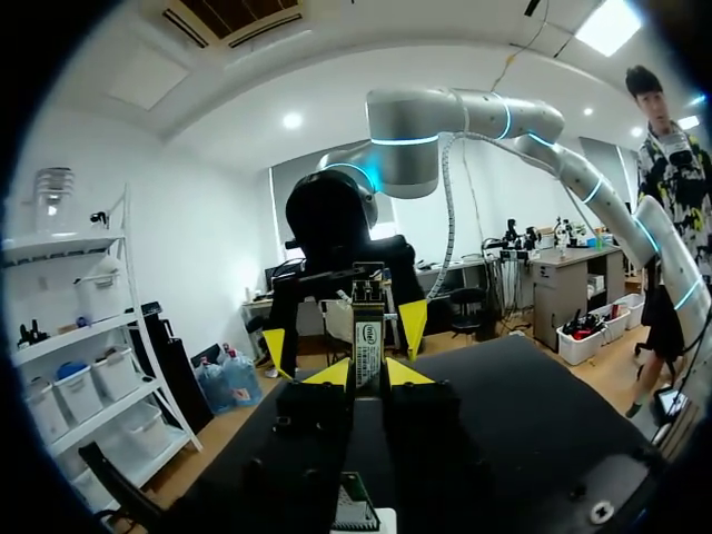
Question: the depth at the spot at pixel (195,414)?
Answer: 1.17 m

Question: the depth at the spot at pixel (467,373)?
Answer: 0.45 m

Question: the depth at the spot at pixel (237,214)?
Answer: 2.64 m

Question: the depth at the spot at pixel (403,307)?
Answer: 0.16 m

Question: the depth at the spot at pixel (259,244)?
Answer: 3.09 m

Question: the depth at the spot at pixel (461,326)?
Answer: 1.74 m

